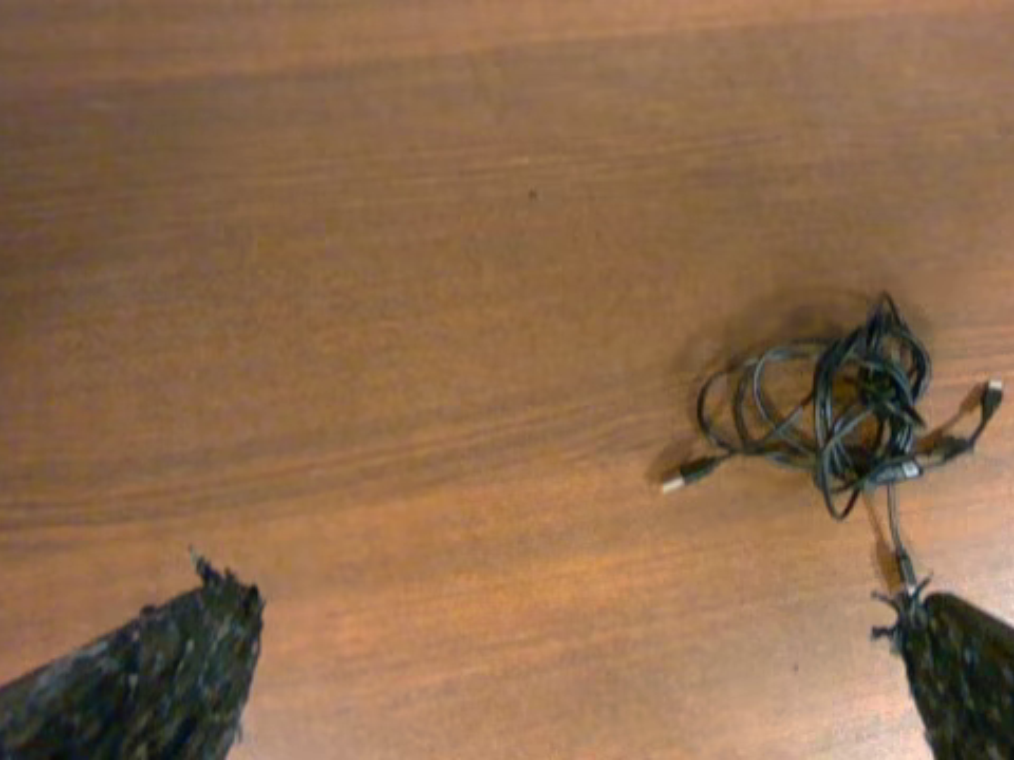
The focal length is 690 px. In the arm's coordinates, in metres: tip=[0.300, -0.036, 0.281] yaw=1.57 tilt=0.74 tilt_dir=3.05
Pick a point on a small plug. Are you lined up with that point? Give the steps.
Small plug: at (696, 467)
Going straight down, the gripper lands at: (552, 587)
Error right in the image: about 0.080 m
Error up in the image: about 0.067 m
Image right, in the arm's axes = (cos(yaw), sin(yaw)) = (cos(1.57), sin(1.57)) = (0.001, 1.000)
Image up, in the arm's axes = (-sin(yaw), cos(yaw)) = (-1.000, 0.001)
Move = error right * image right + error up * image up = 0.080 * (0.001, 1.000) + 0.067 * (-1.000, 0.001) = (-0.067, 0.080) m
Goal = tip + move = (0.300, -0.036) + (-0.067, 0.080) = (0.233, 0.044) m
Distance to move = sqrt((-0.067)^2 + 0.080^2) = 0.104 m
Lined up (within 0.02 m)? 0.104 >= 0.02, so no
